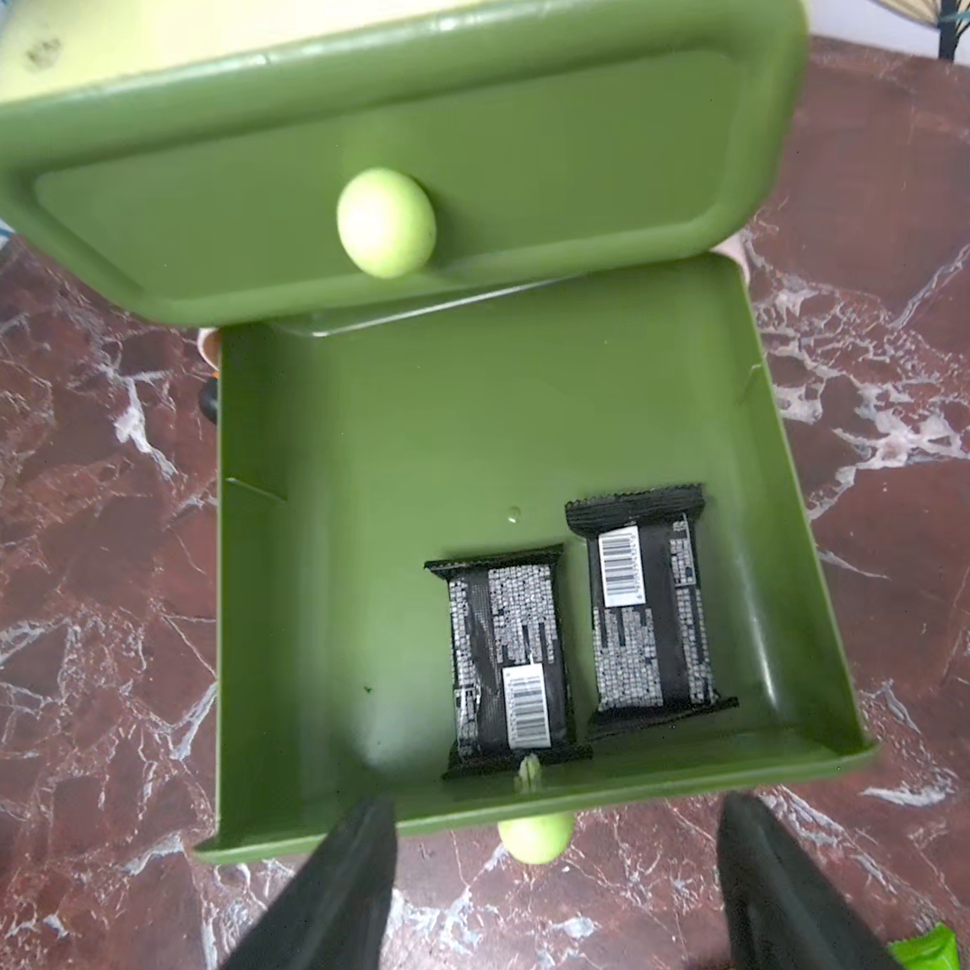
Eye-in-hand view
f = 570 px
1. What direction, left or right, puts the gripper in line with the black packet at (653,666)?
Right, as far as I can tell.
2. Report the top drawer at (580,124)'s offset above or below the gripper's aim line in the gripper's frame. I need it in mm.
In the end effector's frame, the vertical correction needed to align with the top drawer at (580,124) is 101 mm up.
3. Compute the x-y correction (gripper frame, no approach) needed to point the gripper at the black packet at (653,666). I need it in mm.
It's 34 mm to the right and 50 mm down in the gripper's frame.
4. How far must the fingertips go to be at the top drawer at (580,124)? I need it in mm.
The gap is 137 mm.
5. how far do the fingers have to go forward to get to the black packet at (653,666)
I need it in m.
It's 0.092 m.
